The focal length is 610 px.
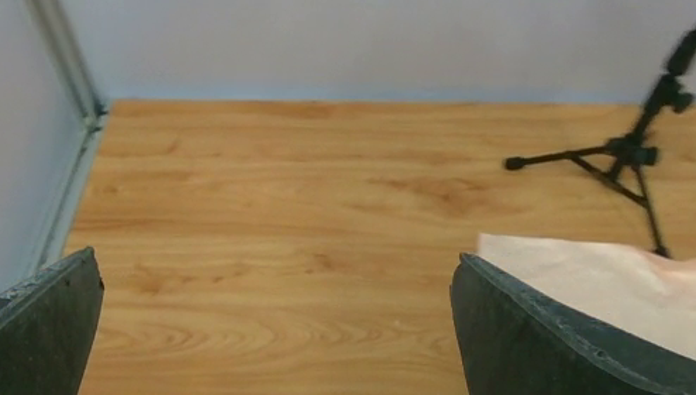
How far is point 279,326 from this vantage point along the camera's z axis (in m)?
0.596

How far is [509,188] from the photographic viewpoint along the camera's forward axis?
70.8 centimetres

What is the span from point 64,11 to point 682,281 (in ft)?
2.411

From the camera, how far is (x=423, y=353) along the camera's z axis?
58.5cm

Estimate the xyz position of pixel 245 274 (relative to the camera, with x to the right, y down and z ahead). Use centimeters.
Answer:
(-10.8, 8.0, 62.9)

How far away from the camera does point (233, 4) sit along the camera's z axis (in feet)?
2.249

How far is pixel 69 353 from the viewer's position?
120 mm

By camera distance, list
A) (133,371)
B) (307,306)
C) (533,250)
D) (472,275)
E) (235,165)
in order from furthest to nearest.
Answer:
(235,165)
(533,250)
(307,306)
(133,371)
(472,275)

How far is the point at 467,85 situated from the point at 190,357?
467 millimetres

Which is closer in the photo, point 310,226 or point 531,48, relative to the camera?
point 310,226

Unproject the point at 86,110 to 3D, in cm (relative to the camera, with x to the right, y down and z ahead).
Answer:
(-35.3, -11.7, 78.6)

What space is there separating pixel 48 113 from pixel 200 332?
342 mm

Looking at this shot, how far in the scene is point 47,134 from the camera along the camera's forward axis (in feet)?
2.304

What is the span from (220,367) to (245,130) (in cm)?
30.8

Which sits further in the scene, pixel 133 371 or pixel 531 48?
pixel 531 48

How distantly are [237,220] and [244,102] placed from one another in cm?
18.9

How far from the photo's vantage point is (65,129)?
0.752 m

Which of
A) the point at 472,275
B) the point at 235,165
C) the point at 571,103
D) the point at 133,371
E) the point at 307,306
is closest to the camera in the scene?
the point at 472,275

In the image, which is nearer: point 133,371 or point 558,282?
point 133,371

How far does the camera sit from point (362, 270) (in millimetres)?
638

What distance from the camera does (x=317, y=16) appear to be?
69.8 cm

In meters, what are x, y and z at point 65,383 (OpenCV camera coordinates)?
(-0.057, 0.038, 0.118)

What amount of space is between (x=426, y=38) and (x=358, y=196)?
202 mm
